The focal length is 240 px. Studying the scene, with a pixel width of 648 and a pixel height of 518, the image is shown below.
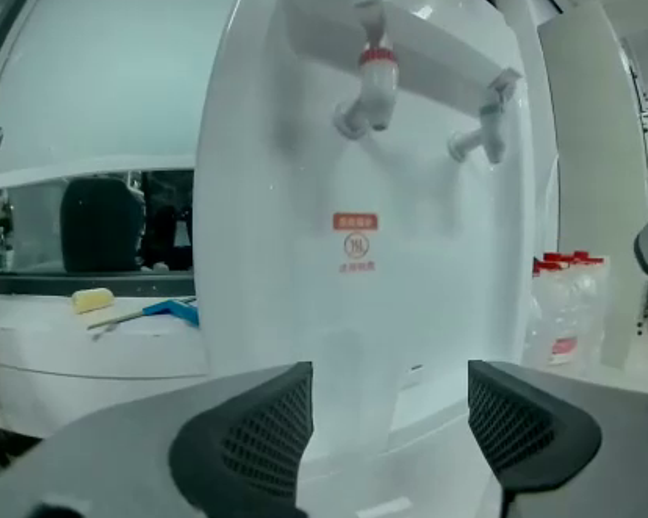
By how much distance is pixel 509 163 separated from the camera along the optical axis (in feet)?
0.620

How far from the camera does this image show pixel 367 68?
0.114 m

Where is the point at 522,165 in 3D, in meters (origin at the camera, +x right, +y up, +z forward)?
(0.202, 0.101, 0.179)

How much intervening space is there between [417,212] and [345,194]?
0.065m

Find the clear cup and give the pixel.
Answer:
(352, 398)

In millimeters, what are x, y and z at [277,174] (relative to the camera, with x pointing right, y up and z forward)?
(-32, 55, 154)

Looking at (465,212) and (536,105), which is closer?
(465,212)

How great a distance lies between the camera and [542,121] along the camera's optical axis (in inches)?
29.89

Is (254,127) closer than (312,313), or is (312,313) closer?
(254,127)

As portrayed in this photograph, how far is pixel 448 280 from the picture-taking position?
0.645 feet

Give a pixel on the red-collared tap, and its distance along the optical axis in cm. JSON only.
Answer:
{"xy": [374, 88], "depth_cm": 11.3}

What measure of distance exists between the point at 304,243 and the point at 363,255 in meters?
0.045

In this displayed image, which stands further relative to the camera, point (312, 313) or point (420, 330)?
point (420, 330)

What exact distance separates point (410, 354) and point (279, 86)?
236 mm

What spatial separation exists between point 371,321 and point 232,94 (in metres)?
0.183

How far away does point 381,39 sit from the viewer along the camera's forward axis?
0.113 m

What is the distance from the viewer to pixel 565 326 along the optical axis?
1.542ft

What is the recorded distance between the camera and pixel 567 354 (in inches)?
18.31

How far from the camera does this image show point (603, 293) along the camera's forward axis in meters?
0.525
